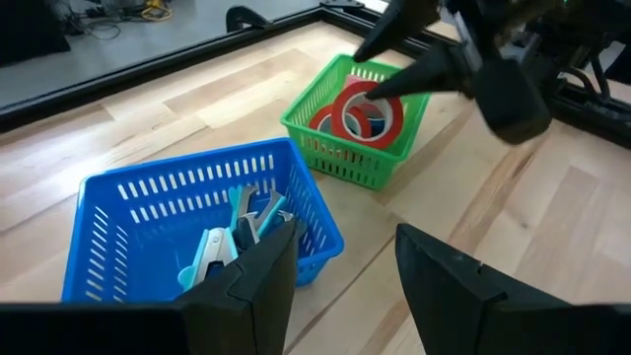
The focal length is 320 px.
What's the fingertip-to-target distance if the target is the blue bin at (177, 187)? I need it in inches. Use a full sentence.
The separation between the fingertips and the blue bin at (177, 187) measures 7.2 in.
In this image, how far are the gripper's fingertips from the green bin at (339, 162)? I need it in inches. Use a full sentence.
The separation between the fingertips and the green bin at (339, 162) measures 7.3 in.
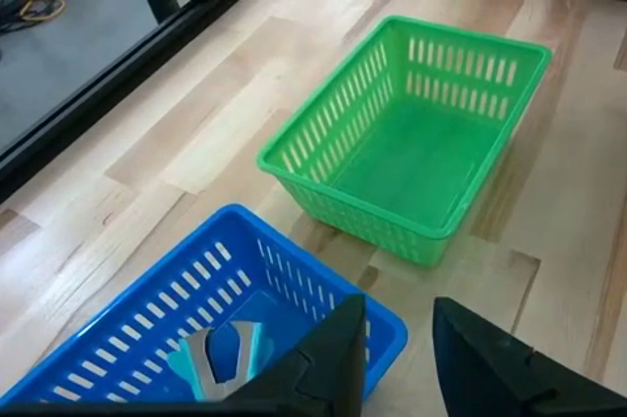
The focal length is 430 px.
What's the fingertip-to-target distance if the target is the blue tray at (134, 344)? I need it in inches. Use a full sentence.
The separation between the fingertips and the blue tray at (134, 344) measures 5.9 in.
